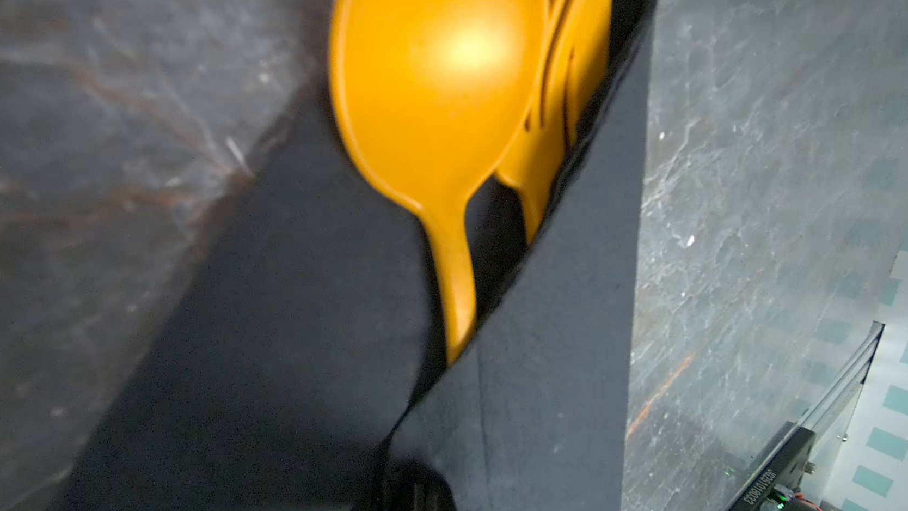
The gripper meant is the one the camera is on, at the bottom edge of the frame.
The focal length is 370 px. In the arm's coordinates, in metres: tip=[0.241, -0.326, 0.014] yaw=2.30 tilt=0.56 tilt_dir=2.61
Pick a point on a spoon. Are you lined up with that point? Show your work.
Spoon: at (435, 47)
Spot straight below the gripper: (410, 495)
Error right in the picture ≈ 0.000 m
Error up in the picture ≈ 0.096 m
Picture right, in the arm's axes = (cos(yaw), sin(yaw)) = (cos(2.30), sin(2.30)) = (-0.666, 0.746)
Picture up, in the arm's axes = (-sin(yaw), cos(yaw)) = (-0.746, -0.666)
Move = error right · picture right + error up · picture up = 0.000 · (-0.666, 0.746) + 0.096 · (-0.746, -0.666) = (-0.072, -0.064) m
Goal = tip + move = (0.241, -0.326) + (-0.072, -0.064) = (0.169, -0.390) m
Distance to move = √((-0.072)² + (-0.064)²) = 0.096 m
Lined up (within 0.02 m)? 0.096 ≥ 0.02, so no
